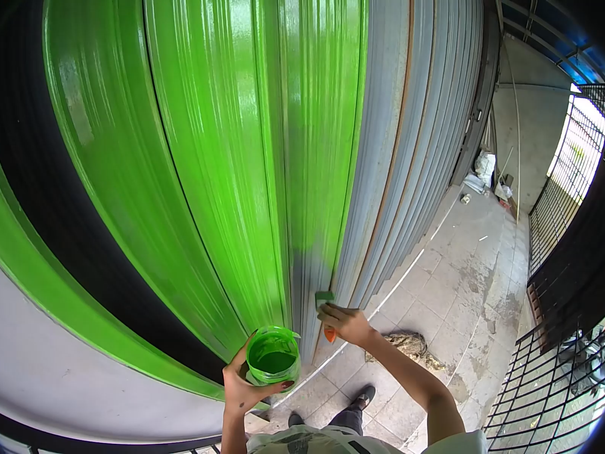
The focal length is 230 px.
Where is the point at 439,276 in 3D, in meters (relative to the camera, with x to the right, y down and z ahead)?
(1.102, 0.388, 1.605)

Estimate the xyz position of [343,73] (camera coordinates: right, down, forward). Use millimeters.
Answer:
(55, -200, 253)

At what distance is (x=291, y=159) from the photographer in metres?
0.348

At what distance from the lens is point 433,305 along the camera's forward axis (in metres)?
1.430

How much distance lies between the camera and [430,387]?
1.015ft

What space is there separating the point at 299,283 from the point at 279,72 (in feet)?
1.559

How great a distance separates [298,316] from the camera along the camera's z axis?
0.712 m

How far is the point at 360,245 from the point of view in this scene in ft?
2.153

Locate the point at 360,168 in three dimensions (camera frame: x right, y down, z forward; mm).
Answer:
(124, -126, 479)

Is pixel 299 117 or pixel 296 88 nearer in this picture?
pixel 296 88

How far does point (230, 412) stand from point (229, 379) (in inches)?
2.29

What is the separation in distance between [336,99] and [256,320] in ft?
1.482

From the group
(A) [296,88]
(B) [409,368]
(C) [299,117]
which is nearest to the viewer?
(A) [296,88]

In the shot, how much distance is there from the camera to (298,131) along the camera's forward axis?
1.039 ft

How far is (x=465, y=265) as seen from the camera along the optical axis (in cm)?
168.4

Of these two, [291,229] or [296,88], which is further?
[291,229]

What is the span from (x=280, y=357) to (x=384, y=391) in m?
1.085

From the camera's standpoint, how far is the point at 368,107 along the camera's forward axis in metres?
0.386

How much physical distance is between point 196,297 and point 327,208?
26.2 cm

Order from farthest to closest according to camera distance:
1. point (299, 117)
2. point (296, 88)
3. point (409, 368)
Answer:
point (409, 368)
point (299, 117)
point (296, 88)

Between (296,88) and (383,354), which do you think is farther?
(383,354)

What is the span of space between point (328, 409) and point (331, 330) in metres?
0.970

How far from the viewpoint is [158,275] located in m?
0.209
